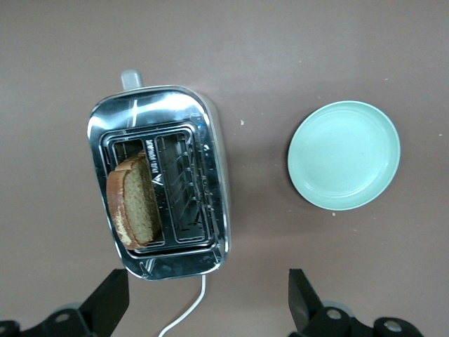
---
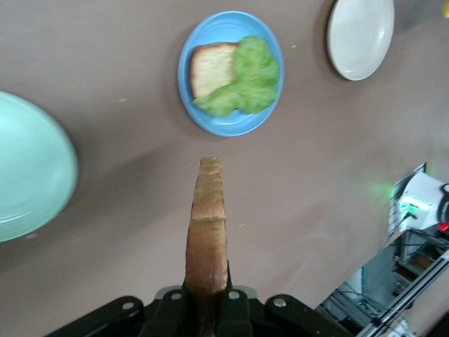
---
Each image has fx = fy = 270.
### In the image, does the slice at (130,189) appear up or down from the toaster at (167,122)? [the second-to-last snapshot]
Down

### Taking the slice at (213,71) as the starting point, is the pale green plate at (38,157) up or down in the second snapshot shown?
Down

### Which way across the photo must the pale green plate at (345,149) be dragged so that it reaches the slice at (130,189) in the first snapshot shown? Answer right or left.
Left

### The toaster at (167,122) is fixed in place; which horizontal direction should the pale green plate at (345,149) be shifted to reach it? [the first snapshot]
Left

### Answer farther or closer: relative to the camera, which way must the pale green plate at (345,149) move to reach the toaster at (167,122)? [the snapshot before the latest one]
Closer

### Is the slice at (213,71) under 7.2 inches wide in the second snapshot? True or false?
True

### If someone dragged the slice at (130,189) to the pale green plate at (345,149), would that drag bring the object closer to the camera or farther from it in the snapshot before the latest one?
Farther

